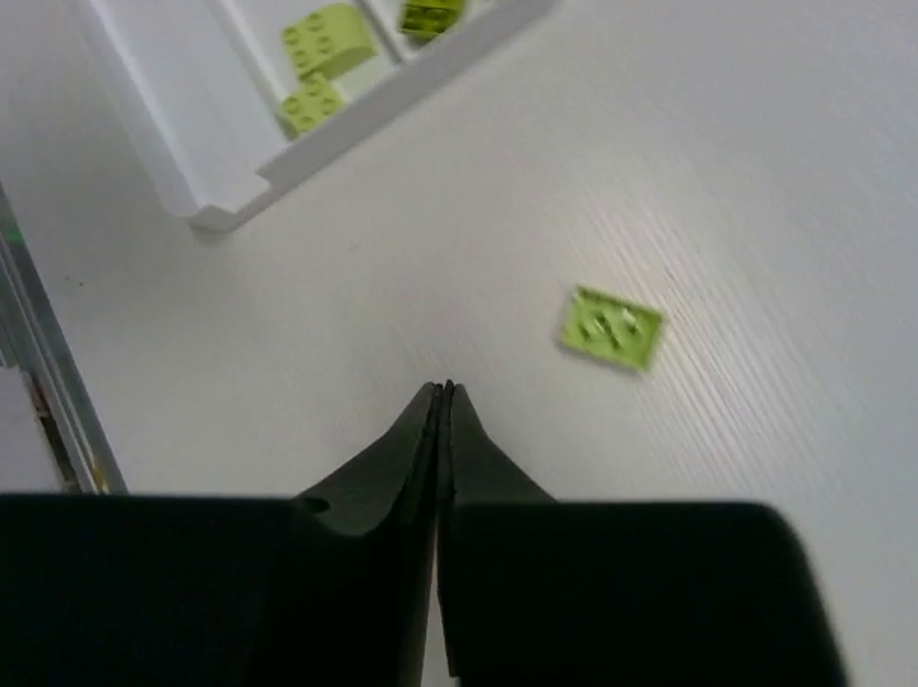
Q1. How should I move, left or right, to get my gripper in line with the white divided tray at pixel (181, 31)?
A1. Left.

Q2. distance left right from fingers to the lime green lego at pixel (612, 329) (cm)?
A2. Right by 7.7 centimetres.

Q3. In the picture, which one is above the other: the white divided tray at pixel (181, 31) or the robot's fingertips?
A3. The white divided tray at pixel (181, 31).

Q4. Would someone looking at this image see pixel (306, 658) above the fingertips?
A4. Nope.

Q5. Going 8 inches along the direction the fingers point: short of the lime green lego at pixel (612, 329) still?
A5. Nope.

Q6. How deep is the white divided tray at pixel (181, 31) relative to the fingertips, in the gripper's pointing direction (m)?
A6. About 0.308 metres.

